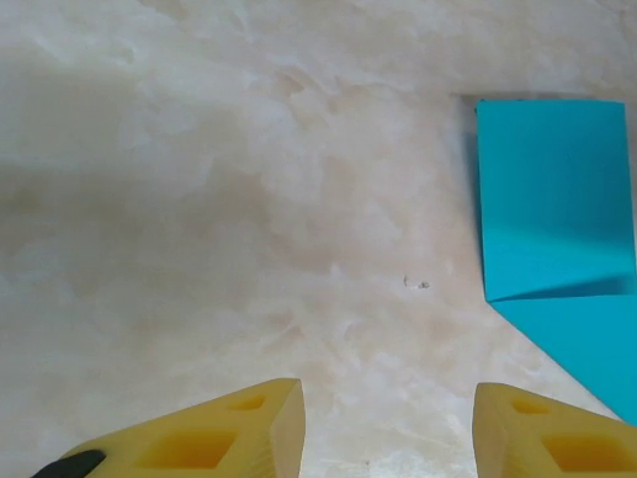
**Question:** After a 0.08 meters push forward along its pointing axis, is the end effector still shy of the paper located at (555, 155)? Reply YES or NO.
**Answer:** YES

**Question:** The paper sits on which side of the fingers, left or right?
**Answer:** right

